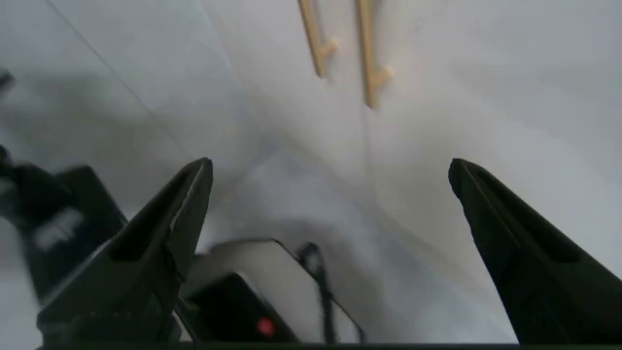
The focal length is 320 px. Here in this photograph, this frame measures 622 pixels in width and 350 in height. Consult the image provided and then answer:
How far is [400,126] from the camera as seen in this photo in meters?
0.46

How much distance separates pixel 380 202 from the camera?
73.8 centimetres

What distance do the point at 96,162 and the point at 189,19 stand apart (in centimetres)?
37.4

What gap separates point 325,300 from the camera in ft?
1.98

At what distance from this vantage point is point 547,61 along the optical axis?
0.25 meters

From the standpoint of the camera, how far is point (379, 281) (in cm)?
79.6

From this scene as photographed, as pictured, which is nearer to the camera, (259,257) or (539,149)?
(539,149)

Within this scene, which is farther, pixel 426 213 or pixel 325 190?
pixel 325 190

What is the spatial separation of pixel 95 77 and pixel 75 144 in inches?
5.97

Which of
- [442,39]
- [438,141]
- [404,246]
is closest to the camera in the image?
[442,39]

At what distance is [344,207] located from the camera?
35.51 inches

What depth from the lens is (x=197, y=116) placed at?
80.3 centimetres

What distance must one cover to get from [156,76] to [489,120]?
2.124 feet

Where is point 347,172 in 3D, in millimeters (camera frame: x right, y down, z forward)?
(89, -4, 761)

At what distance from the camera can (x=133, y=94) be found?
673 mm

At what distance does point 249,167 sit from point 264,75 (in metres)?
0.41

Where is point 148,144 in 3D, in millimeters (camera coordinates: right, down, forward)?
(-388, -71, 757)

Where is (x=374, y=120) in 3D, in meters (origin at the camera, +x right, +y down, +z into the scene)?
(0.101, -0.085, 0.496)

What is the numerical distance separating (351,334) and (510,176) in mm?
396

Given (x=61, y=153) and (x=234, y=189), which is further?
(x=234, y=189)

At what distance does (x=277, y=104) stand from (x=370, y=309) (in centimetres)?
55.2

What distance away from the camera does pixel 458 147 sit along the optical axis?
1.292 feet

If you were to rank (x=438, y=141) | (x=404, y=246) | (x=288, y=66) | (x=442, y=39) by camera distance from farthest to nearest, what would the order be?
(x=404, y=246) > (x=288, y=66) > (x=438, y=141) > (x=442, y=39)
